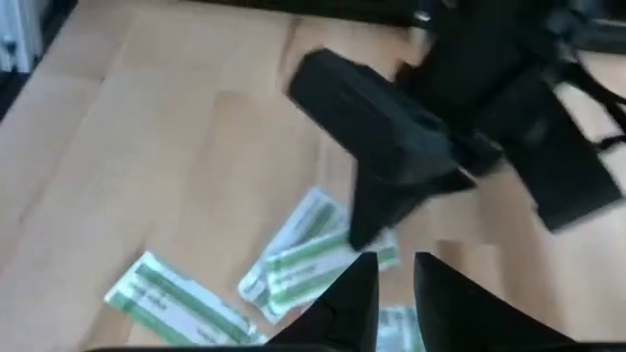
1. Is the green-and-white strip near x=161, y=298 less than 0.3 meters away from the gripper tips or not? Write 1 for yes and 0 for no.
1
